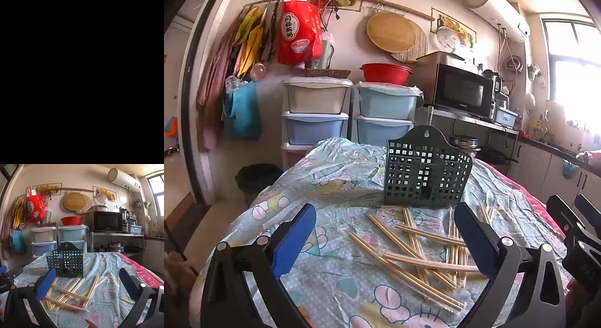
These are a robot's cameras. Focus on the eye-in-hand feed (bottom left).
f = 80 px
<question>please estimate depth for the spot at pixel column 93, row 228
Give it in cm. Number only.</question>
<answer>94</answer>
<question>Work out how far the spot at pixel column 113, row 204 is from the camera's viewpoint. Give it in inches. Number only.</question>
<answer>53</answer>
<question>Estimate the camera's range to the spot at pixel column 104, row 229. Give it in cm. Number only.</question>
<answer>92</answer>
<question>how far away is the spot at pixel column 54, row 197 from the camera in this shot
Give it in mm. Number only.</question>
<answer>1067</answer>
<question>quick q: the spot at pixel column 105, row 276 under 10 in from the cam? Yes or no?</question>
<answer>no</answer>
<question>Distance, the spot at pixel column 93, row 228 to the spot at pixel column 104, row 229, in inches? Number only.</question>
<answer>5</answer>
